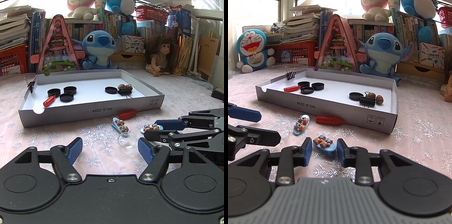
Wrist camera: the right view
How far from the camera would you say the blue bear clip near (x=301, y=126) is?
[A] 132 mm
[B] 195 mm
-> B
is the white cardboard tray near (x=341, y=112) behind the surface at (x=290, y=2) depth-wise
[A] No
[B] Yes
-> A
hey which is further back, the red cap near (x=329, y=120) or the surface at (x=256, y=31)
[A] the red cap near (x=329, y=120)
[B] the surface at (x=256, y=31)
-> B
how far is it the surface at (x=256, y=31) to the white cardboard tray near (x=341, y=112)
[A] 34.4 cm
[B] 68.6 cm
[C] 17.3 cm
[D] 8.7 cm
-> B
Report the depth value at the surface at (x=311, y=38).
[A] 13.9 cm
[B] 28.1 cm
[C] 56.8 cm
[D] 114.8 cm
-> C
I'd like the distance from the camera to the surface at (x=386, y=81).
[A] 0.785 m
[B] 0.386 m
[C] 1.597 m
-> B
